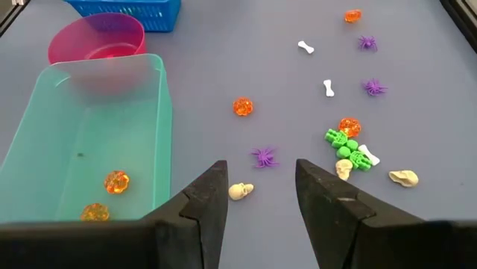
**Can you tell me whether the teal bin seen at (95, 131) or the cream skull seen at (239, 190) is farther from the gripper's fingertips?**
teal bin

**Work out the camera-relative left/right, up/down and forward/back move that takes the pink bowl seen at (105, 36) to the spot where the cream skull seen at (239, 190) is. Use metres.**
0.196 right, 0.198 down, 0.118 back

